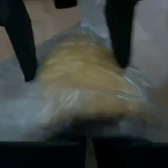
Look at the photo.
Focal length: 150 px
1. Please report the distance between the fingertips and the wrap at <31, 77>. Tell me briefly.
5.7 cm, roughly.
